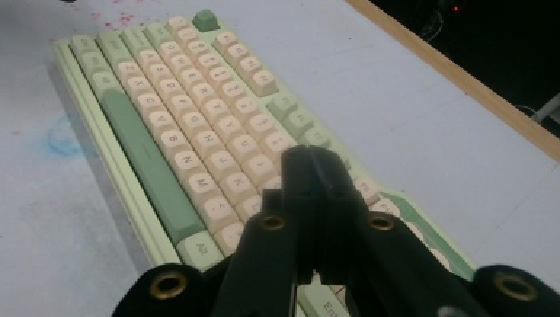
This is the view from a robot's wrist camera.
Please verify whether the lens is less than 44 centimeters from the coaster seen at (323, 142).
not found

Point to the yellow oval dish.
not in the image

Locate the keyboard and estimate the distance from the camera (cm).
(170, 127), 20.6 centimeters

